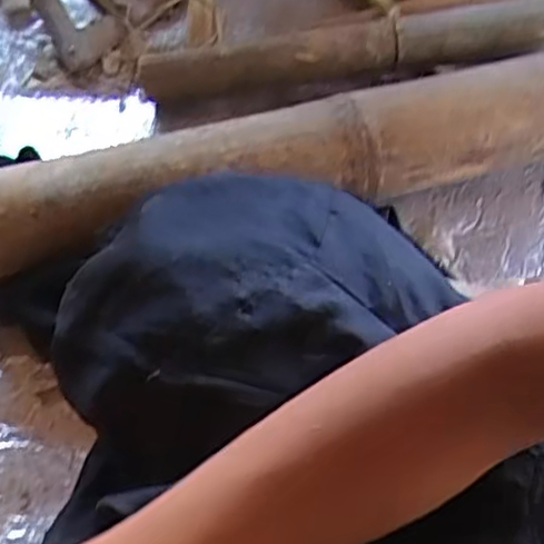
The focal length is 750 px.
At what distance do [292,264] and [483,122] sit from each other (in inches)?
9.69

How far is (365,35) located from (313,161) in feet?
0.518

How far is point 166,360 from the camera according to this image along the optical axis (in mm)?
419

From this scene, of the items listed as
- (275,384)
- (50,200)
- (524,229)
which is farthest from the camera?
(524,229)

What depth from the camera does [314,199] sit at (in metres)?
0.479

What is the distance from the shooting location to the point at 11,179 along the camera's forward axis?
0.570 meters

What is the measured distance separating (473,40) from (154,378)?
443 millimetres

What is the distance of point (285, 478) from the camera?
346 millimetres

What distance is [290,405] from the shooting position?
0.374 meters

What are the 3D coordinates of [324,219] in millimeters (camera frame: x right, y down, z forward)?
(32, -32, 461)

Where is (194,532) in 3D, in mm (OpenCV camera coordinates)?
(-36, 120, 350)

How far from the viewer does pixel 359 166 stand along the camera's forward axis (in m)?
0.586

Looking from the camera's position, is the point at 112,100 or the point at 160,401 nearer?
the point at 160,401

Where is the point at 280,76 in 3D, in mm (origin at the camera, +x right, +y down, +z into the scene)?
(8, -179, 684)

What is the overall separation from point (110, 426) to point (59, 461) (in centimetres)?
14.9

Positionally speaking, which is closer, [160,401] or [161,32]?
[160,401]

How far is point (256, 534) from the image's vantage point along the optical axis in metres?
0.352

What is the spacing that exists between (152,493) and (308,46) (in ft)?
1.395

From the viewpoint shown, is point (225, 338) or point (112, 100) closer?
point (225, 338)

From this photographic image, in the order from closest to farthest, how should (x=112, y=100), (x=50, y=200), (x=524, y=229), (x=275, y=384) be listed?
(x=275, y=384) < (x=50, y=200) < (x=524, y=229) < (x=112, y=100)

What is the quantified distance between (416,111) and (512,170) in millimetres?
121

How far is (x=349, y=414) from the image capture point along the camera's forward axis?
345 mm

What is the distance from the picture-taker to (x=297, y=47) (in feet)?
2.187
